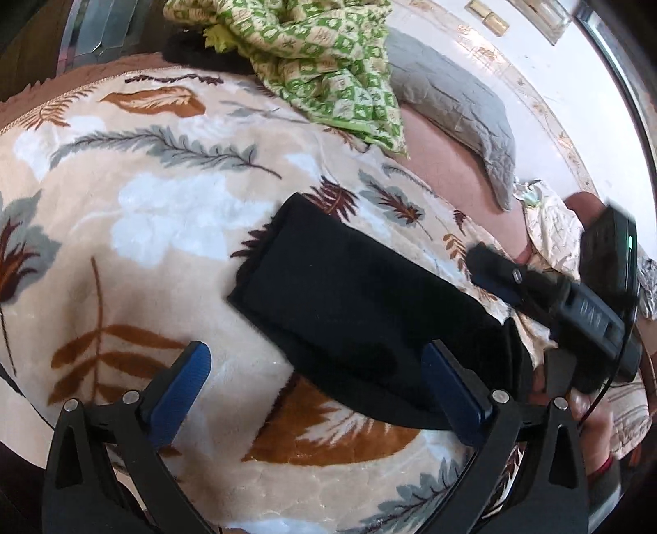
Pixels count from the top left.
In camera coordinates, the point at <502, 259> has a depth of 0.12m.
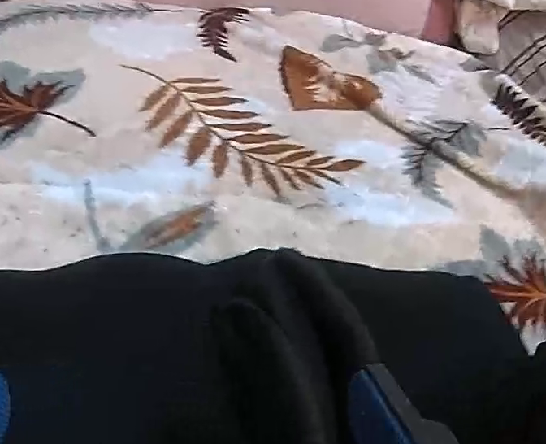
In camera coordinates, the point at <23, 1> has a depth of 0.44m.
